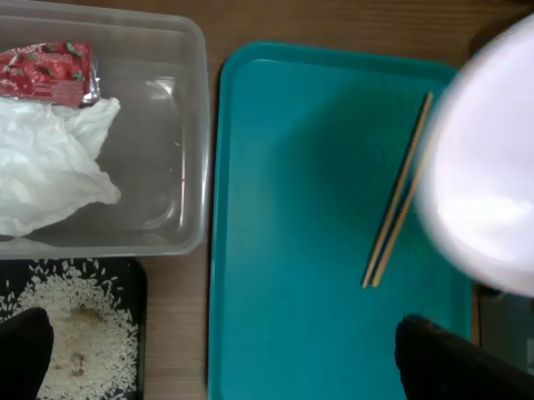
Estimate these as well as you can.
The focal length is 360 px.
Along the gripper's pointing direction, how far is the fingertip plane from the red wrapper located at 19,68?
0.262 m.

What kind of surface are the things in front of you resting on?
They are resting on a brown wooden surface.

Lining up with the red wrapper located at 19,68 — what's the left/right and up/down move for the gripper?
0.181 m to the left, then 0.039 m up.

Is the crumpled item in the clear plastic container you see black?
No, the crumpled item in the clear container is white.

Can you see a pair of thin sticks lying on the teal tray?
Yes, I can.

